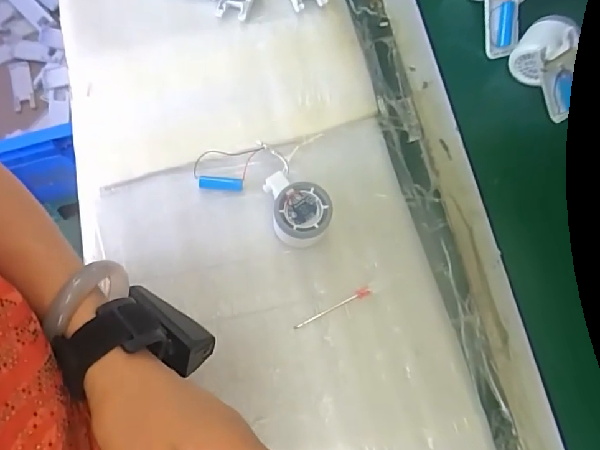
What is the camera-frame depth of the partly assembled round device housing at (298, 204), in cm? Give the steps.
Edge pixels: (283, 172), (283, 243)
True size across the view ≈ 7.6 cm
Size in the image = 243 − 172 = 71 px
Focal length ≈ 450 px
Distance = focal length × true size ÷ size in the image = 450 × 7.6 ÷ 71 = 48.2 cm
